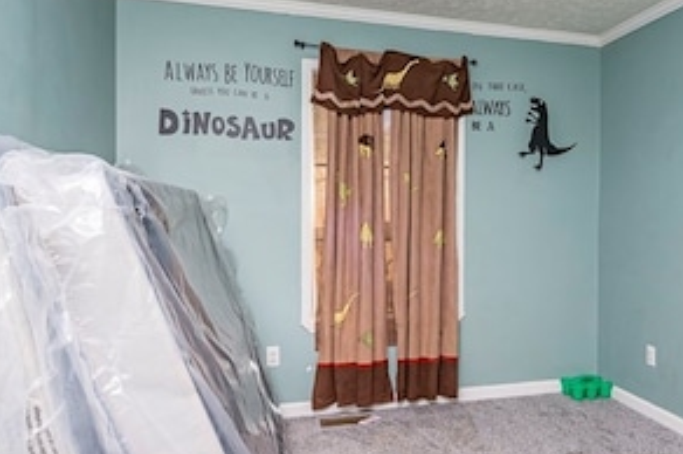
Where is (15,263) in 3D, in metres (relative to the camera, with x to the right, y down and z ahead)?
(-0.57, 0.06, 1.13)

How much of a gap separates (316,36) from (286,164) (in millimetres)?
765

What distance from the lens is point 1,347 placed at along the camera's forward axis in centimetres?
110

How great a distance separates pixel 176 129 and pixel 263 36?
70 cm

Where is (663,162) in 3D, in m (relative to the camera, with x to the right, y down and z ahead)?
(1.82, -0.36, 2.67)

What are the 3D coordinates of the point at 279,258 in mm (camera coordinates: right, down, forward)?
(-299, 176, 3174)

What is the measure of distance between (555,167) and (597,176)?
12.4 inches

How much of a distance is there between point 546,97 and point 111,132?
2494 mm

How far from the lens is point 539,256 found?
3.28 meters

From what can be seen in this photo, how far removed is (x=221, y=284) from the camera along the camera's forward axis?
251 cm

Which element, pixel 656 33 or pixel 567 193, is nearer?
pixel 656 33

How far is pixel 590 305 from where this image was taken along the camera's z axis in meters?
3.29

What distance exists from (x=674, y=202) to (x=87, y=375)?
272 centimetres

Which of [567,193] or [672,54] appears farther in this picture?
[567,193]

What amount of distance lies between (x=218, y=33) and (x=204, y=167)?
28.9 inches

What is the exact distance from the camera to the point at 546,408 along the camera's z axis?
2982mm

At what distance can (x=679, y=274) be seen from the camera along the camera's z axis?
2.55 metres

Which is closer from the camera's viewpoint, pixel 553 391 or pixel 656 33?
pixel 656 33

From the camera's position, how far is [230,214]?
3.16 meters

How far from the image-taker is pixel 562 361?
328 centimetres

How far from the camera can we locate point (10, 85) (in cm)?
188
